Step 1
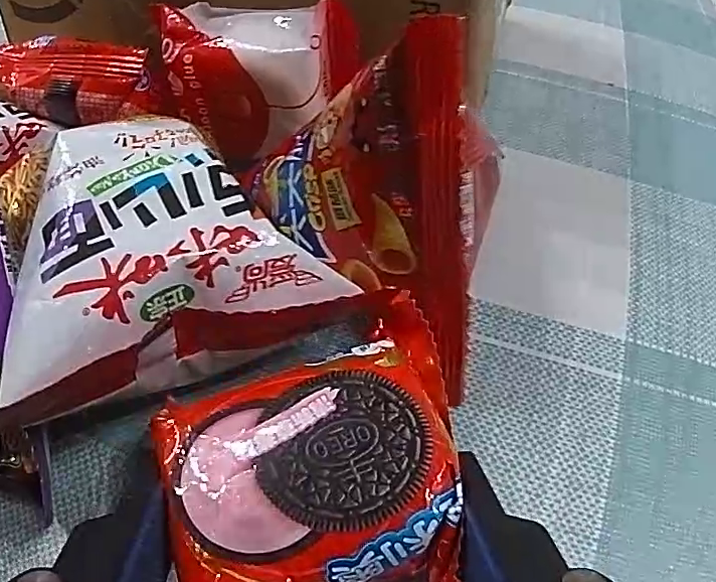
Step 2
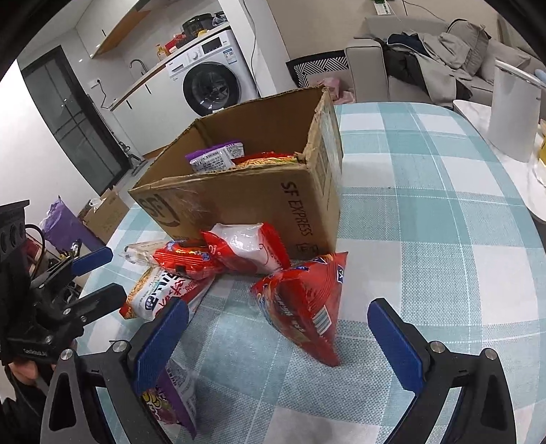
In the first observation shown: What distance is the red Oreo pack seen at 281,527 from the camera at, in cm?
10.0
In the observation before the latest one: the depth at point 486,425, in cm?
15.6
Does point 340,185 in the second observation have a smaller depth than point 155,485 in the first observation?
no
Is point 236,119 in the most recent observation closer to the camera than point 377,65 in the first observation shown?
no
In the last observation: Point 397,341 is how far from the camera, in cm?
6.9
